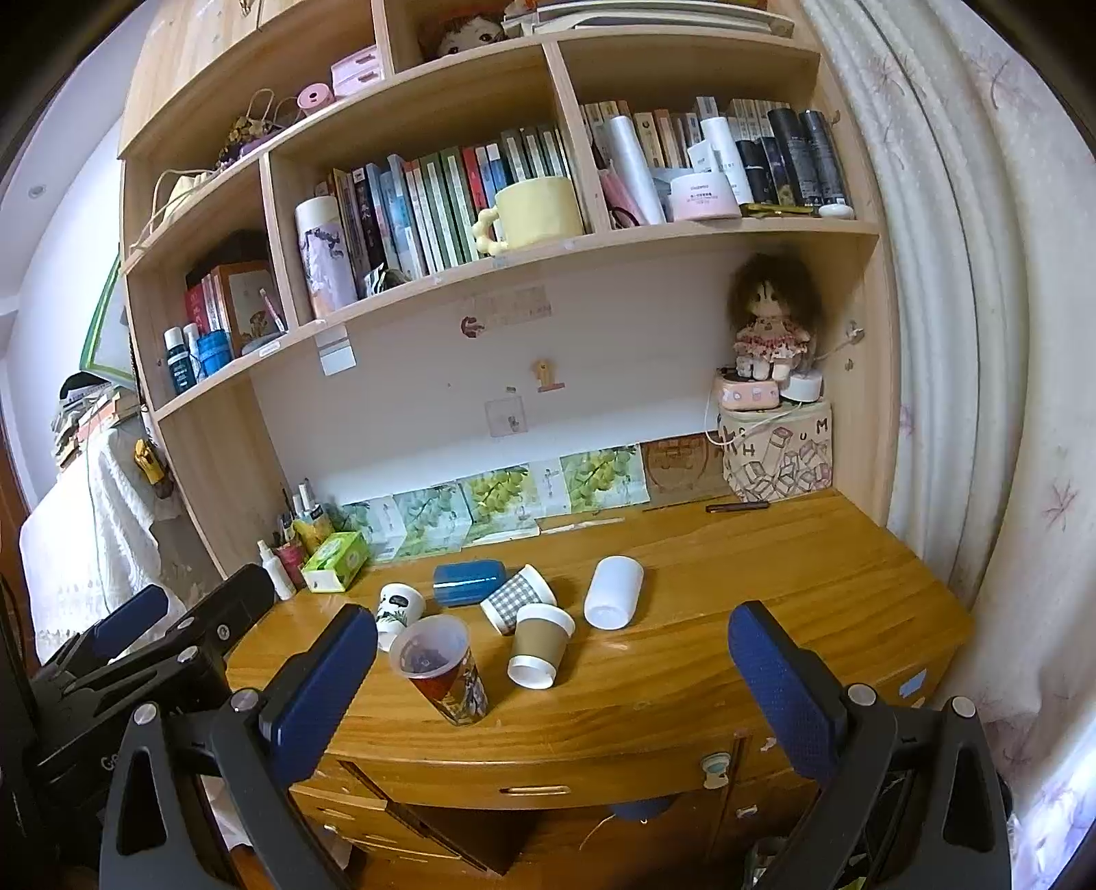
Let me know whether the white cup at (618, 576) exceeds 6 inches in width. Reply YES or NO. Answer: NO
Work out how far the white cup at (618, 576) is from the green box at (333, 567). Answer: The actual distance between the white cup at (618, 576) and the green box at (333, 567) is close to 20.8 inches.
